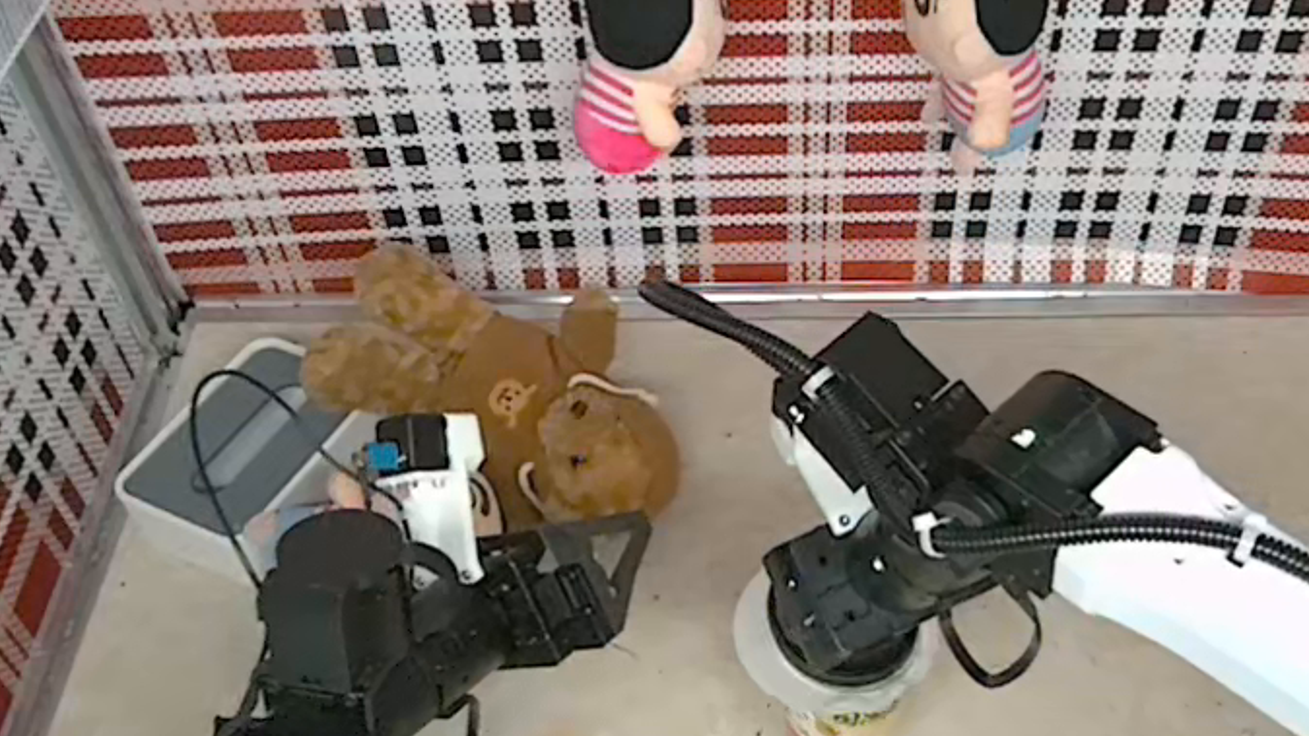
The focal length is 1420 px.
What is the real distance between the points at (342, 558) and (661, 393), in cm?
45.5
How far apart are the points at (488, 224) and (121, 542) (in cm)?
39.5
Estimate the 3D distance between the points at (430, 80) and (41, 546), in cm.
46.8
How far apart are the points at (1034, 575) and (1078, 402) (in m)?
0.074
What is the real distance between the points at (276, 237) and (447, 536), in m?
0.600
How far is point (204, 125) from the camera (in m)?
1.140
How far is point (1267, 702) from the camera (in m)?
0.530
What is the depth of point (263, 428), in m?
1.110
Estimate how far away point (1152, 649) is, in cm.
56.2
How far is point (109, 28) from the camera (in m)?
1.064
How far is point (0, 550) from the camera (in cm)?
103.8
